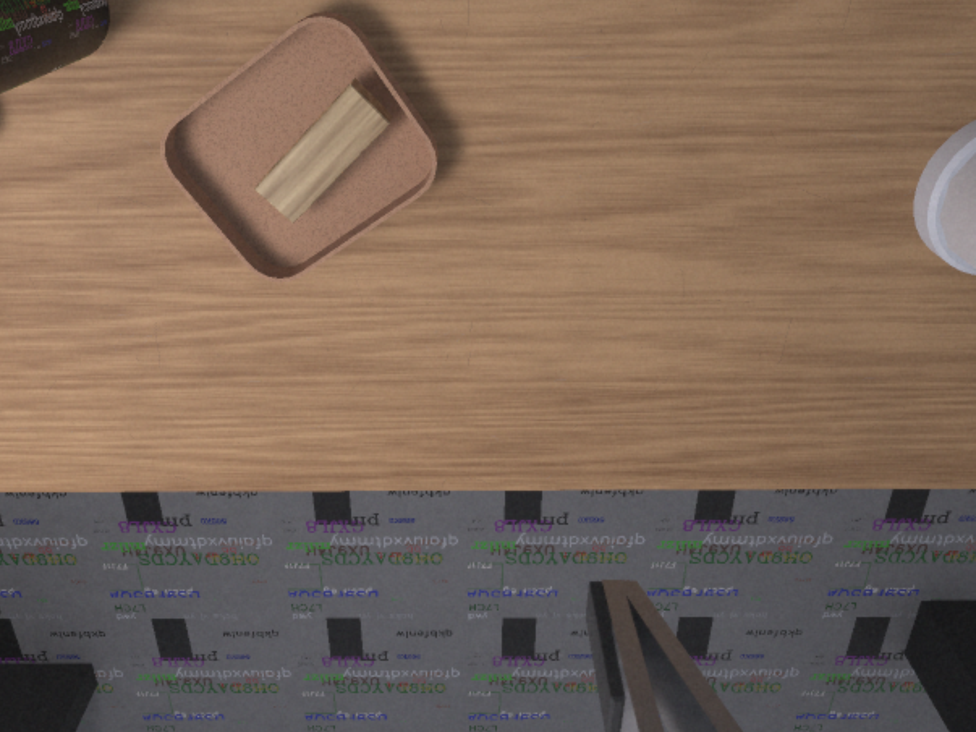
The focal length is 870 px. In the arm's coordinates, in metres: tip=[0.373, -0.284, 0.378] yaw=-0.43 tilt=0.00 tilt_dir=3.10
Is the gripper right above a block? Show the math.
Block: pixel (324, 151)
Where the gripper would land: (428, 42)
Error right in the image ≈ -0.055 m
Error up in the image ≈ -0.051 m
Image right, in the arm's axes = (cos(yaw), sin(yaw)) = (cos(-0.43), sin(-0.43)) = (0.909, -0.417)
Image up, in the arm's axes = (-sin(yaw), cos(yaw)) = (0.417, 0.909)
Move = error right × image right + error up × image up = -0.055 × (0.909, -0.417) + (-0.051) × (0.417, 0.909) = (-0.071, -0.023) m
Target = tip + move = (0.373, -0.284) + (-0.071, -0.023) = (0.302, -0.307) m
Length of the move = √((-0.071)² + (-0.023)²) = 0.075 m
Lined up (within 0.02 m)? 0.075 ≥ 0.02, so no
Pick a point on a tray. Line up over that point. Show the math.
Tray: pixel (271, 122)
Where the gripper would land: (428, 42)
Error right in the image ≈ -0.085 m
Error up in the image ≈ -0.040 m
Image right, in the arm's axes = (cos(yaw), sin(yaw)) = (cos(-0.43), sin(-0.43)) = (0.909, -0.417)
Image up, in the arm's axes = (-sin(yaw), cos(yaw)) = (0.417, 0.909)
Move = error right × image right + error up × image up = -0.085 × (0.909, -0.417) + (-0.040) × (0.417, 0.909) = (-0.094, -0.001) m
Target = tip + move = (0.373, -0.284) + (-0.094, -0.001) = (0.279, -0.285) m
Length of the move = √((-0.094)² + (-0.001)²) = 0.094 m
Lined up already (within 0.02 m)? 0.094 ≥ 0.02, so no
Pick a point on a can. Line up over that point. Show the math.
Can: pixel (13, 36)
Where the gripper would land: (428, 42)
Error right in the image ≈ -0.162 m
Error up in the image ≈ 0.018 m
Image right, in the arm's axes = (cos(yaw), sin(yaw)) = (cos(-0.43), sin(-0.43)) = (0.909, -0.417)
Image up, in the arm's axes = (-sin(yaw), cos(yaw)) = (0.417, 0.909)
Move = error right × image right + error up × image up = -0.162 × (0.909, -0.417) + 0.018 × (0.417, 0.909) = (-0.140, 0.084) m
Target = tip + move = (0.373, -0.284) + (-0.140, 0.084) = (0.233, -0.200) m
Length of the move = √((-0.140)² + 0.084²) = 0.163 m
Lined up already (within 0.02 m)? 0.163 ≥ 0.02, so no
